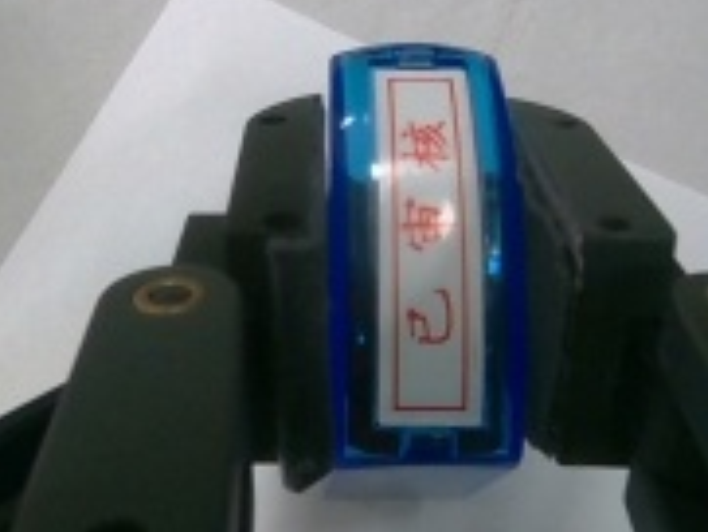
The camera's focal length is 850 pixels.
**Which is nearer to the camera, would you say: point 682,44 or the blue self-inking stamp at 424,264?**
the blue self-inking stamp at 424,264

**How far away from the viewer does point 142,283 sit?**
80 millimetres

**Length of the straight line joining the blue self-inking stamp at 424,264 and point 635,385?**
25 millimetres

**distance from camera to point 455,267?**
82 millimetres

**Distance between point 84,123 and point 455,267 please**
87 millimetres

